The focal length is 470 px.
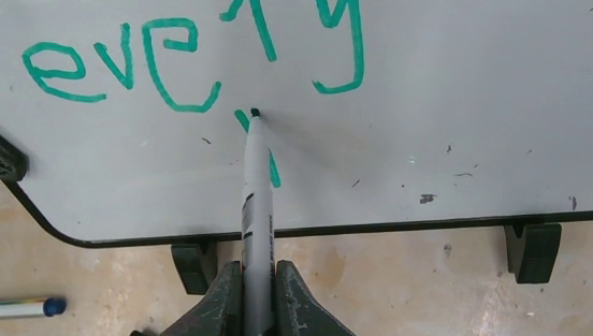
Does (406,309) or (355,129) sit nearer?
(355,129)

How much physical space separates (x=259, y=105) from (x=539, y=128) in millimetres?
101

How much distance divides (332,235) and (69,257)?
0.15m

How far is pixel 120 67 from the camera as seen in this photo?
16.1 centimetres

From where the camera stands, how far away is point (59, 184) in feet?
0.66

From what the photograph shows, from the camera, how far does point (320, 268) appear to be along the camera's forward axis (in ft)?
0.76

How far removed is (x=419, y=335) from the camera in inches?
8.68

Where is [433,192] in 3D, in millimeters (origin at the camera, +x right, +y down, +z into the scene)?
(57, 11, 197)

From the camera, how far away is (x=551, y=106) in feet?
0.54

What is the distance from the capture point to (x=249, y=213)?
144mm

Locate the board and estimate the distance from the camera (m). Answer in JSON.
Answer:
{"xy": [507, 75], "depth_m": 0.158}

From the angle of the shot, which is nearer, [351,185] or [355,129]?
[355,129]

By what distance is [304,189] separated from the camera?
200 mm

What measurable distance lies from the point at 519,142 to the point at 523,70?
0.103ft

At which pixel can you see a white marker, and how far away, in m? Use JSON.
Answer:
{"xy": [254, 193], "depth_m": 0.147}

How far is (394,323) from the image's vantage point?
223mm

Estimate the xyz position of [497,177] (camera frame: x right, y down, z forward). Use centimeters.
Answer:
(8.0, 0.4, 18.9)

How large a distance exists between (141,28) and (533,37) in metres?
0.12

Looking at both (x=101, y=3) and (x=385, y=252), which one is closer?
(x=101, y=3)

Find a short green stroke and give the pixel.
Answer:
(273, 166)
